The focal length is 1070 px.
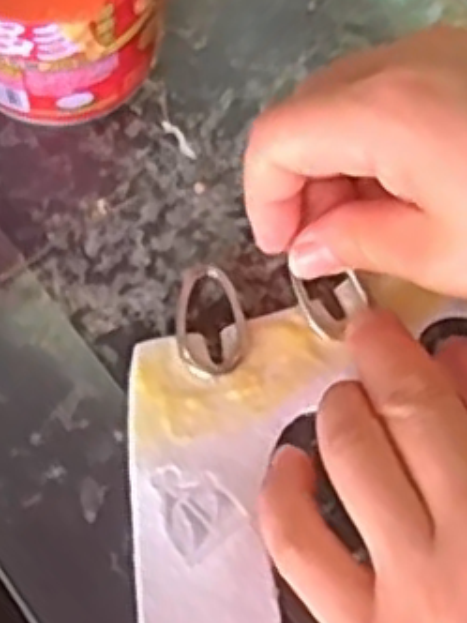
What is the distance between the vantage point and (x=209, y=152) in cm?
32.5

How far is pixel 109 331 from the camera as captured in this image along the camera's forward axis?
12.18 inches

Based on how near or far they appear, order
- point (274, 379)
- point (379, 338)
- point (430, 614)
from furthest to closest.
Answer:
1. point (274, 379)
2. point (379, 338)
3. point (430, 614)

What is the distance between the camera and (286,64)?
0.34 meters

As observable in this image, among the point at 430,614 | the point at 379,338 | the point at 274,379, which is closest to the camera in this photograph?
the point at 430,614

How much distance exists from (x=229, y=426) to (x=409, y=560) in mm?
72

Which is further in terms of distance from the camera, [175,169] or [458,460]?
[175,169]

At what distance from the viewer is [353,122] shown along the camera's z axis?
0.26 meters

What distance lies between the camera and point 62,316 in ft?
1.01

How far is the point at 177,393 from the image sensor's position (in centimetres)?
30.0

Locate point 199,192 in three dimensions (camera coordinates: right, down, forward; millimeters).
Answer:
(-10, -36, 322)

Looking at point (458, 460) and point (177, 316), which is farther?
point (177, 316)

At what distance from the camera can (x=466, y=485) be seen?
0.797ft

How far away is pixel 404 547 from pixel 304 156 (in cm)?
9.7

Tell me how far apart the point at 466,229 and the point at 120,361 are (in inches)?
4.23

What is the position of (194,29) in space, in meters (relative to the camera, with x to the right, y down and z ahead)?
(-0.013, -0.090, 0.336)

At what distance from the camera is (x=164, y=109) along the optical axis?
32.8cm

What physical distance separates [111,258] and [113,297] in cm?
1.2

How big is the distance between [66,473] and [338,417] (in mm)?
77

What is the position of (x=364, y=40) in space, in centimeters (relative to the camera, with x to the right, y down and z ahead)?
(4.2, -8.6, 33.8)

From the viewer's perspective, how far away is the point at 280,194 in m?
0.29

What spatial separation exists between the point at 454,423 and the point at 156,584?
0.09 m

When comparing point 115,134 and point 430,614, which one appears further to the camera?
point 115,134
